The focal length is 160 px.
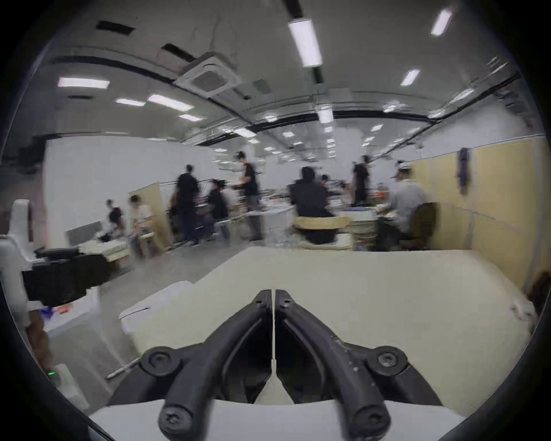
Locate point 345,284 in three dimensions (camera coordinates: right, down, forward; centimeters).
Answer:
(34.7, 31.2, 71.7)

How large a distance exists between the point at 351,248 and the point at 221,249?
7.389ft

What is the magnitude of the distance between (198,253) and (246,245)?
90.4 centimetres

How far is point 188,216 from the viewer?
2950 millimetres

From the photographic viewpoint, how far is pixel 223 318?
22.53 inches

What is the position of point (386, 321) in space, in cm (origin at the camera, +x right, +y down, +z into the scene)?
(40.8, 37.1, 43.1)

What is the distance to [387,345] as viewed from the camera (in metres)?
0.34

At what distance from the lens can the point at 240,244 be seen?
3012 mm

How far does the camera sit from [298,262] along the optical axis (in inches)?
39.94

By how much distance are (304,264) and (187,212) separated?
9.119ft

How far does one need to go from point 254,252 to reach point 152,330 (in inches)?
34.91

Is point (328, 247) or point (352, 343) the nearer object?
point (352, 343)

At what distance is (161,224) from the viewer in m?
2.93

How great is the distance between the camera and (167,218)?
3.06m

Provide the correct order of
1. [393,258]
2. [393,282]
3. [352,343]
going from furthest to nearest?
[393,258] → [393,282] → [352,343]

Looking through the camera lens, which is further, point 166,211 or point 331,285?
point 166,211

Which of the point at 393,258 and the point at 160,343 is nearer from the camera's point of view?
the point at 160,343

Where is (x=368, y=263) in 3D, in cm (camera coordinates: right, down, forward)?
(56.7, 26.0, 87.6)

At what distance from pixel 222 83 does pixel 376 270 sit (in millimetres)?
3871

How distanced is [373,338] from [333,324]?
0.16 metres

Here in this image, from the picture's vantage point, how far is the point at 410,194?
1.27 m

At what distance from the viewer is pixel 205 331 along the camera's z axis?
1.612ft

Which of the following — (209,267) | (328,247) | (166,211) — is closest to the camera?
(328,247)
